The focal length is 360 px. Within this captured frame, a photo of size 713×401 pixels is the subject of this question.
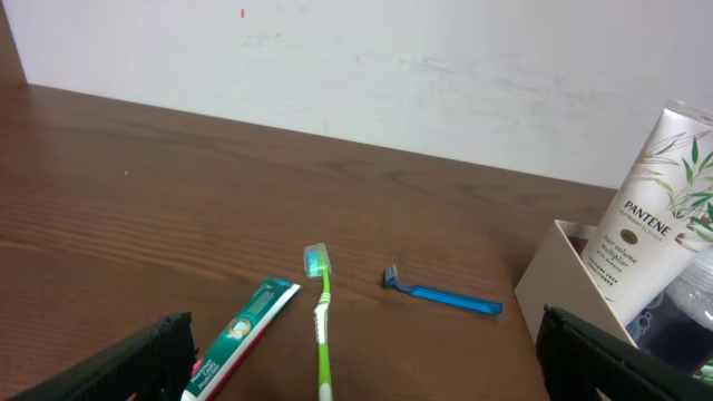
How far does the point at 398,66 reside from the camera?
54.8 centimetres

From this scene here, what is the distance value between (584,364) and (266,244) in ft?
1.063

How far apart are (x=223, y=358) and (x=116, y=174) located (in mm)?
302

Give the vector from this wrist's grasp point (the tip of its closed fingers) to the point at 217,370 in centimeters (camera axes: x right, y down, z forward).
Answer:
(-8.9, 7.4, 13.4)

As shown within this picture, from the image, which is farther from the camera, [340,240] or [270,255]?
[340,240]

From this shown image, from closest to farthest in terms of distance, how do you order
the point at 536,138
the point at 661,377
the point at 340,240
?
1. the point at 661,377
2. the point at 340,240
3. the point at 536,138

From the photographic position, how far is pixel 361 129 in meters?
0.605

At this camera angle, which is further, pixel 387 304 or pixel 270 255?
pixel 270 255

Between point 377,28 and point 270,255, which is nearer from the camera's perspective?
point 270,255

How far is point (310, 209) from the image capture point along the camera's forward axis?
1.408 ft

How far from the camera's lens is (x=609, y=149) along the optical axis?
1.981 feet

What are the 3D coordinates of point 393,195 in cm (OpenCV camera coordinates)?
(4.6, -0.8, 49.1)

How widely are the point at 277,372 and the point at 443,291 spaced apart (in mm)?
173

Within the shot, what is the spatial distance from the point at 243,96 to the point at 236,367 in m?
0.451

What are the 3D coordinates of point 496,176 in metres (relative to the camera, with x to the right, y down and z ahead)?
(0.228, -0.041, 0.602)

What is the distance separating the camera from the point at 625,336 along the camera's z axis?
0.700 feet

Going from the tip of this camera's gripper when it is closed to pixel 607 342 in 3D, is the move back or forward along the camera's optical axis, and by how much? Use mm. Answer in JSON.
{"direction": "back", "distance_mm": 23}

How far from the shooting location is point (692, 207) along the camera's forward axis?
21.2 cm

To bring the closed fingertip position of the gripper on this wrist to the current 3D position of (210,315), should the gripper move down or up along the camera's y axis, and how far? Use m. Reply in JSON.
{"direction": "down", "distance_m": 0.056}

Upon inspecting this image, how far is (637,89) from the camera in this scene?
1.806ft

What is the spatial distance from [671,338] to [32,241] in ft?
1.682

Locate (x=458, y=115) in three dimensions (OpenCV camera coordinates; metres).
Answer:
(0.160, -0.139, 0.585)

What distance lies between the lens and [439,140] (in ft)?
2.000

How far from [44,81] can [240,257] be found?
0.533 meters

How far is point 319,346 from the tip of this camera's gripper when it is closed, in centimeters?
19.3

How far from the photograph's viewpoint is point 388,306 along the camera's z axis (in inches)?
12.74

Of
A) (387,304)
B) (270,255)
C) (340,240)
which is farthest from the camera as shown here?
(340,240)
